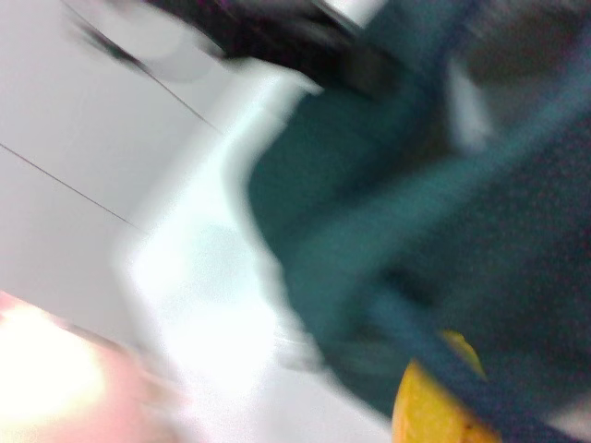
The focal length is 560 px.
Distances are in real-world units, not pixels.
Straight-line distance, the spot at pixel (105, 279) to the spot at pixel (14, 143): 33.8 cm.
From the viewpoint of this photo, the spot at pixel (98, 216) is 117.6 cm away.
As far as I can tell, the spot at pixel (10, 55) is 101.0 cm from the camera.
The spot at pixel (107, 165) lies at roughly 114.6 cm from the camera.
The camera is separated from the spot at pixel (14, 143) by 106.5 cm.
